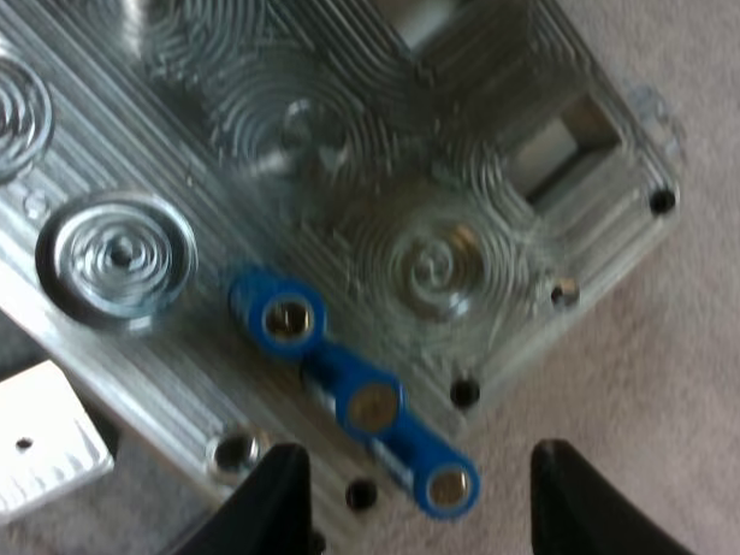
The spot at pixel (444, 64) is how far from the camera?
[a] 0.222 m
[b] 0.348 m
a
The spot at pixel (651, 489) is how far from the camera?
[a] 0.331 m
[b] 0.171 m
a
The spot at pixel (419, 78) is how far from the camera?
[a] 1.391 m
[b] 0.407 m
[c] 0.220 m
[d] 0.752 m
c
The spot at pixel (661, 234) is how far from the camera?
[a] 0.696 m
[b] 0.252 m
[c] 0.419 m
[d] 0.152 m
b
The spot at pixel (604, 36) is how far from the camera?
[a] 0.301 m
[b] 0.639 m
a
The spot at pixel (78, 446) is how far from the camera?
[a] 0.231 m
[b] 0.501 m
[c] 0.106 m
a
